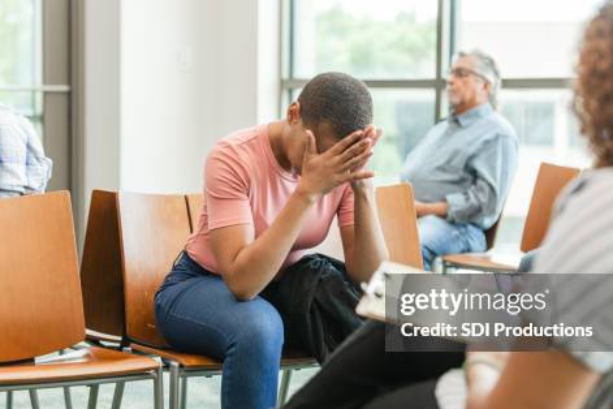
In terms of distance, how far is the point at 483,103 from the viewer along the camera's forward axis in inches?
324

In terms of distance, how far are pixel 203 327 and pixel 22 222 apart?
65cm

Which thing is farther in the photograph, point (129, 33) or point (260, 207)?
point (129, 33)

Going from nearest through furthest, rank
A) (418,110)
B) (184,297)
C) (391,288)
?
(391,288) < (184,297) < (418,110)

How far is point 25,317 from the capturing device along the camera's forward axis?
188 inches

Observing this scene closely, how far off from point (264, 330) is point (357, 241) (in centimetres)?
52

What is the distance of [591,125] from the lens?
2.43 meters

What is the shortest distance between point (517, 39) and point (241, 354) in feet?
15.8

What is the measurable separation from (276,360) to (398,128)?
551 centimetres

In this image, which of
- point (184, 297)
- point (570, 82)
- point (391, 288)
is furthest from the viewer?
point (184, 297)

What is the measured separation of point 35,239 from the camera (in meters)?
4.89

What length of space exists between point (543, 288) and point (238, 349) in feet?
6.14

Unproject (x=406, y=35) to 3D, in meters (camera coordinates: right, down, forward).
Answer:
(0.48, -0.81, 9.69)

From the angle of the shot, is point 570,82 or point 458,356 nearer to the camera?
point 570,82

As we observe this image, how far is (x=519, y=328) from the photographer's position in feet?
9.35

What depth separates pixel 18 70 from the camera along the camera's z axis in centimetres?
978

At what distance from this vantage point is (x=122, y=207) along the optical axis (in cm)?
508

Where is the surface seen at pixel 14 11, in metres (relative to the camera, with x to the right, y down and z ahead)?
(-1.41, -0.93, 9.80)

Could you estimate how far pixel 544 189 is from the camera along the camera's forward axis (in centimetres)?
710

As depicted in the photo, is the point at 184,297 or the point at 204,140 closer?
the point at 184,297

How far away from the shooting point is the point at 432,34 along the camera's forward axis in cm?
950

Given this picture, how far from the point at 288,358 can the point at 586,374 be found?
248cm

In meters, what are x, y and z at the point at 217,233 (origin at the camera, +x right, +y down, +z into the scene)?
(-0.19, 0.06, 4.46)
